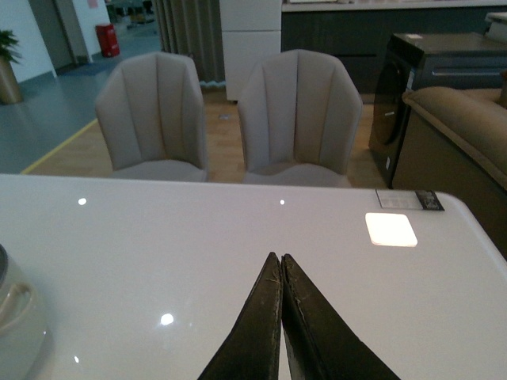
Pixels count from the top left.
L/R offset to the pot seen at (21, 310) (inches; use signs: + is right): -10.8
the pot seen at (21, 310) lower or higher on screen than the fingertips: lower
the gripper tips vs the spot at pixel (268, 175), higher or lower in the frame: lower
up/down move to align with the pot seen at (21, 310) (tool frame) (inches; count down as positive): 9.0
